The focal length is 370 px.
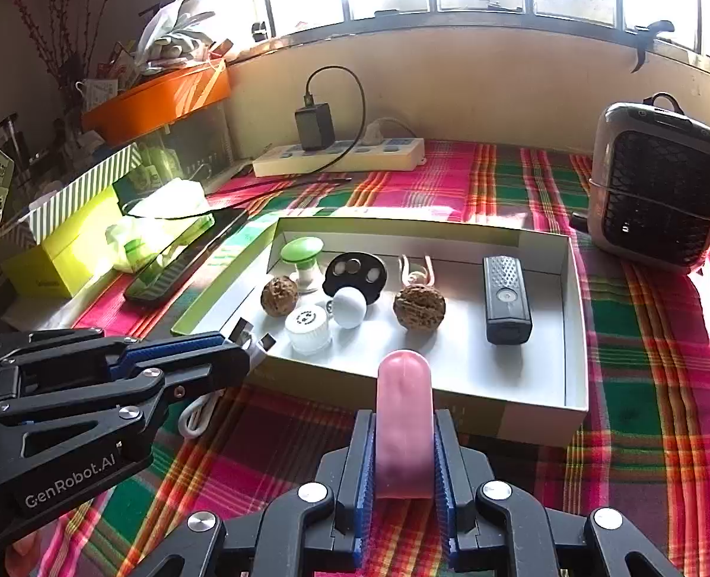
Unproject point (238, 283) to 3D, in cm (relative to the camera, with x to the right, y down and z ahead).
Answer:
(-9.1, -0.5, 27.6)

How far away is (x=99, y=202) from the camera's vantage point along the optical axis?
1.357 ft

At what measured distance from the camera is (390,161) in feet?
1.48

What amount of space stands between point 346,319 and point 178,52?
0.50 metres

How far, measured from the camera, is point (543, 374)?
181 mm

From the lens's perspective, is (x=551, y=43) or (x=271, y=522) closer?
(x=271, y=522)

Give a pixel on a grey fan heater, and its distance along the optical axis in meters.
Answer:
[660, 186], 0.192 meters

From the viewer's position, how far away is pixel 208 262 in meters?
0.35

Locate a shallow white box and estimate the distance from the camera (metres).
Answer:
(577, 311), 0.176 metres

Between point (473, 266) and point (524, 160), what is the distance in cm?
28.3

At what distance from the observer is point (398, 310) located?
0.22 meters

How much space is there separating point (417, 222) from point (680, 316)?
217mm

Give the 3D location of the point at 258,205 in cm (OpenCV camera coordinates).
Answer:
(-12.2, -10.6, 44.4)

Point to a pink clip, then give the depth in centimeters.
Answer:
(405,424), 10.2 centimeters

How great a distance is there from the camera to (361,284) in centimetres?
25.1

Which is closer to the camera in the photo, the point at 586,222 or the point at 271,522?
the point at 271,522

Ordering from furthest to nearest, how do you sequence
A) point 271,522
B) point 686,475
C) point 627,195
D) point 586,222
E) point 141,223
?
point 141,223, point 586,222, point 627,195, point 686,475, point 271,522

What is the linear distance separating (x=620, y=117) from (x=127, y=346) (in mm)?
331

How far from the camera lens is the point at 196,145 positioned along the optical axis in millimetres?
558

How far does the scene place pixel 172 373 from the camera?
12.7 cm
